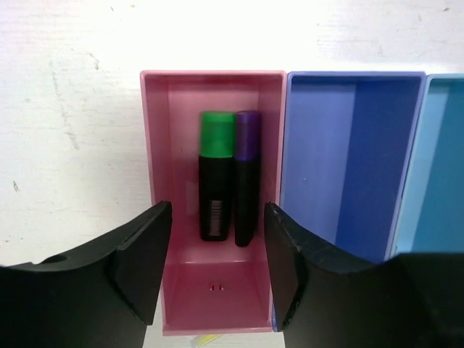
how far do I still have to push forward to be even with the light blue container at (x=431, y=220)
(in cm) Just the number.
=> 4.2
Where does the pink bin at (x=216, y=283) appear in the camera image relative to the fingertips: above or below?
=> below
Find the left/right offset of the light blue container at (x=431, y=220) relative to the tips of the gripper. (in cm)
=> right: 17.8
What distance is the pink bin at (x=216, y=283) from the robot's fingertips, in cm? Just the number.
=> 10.4
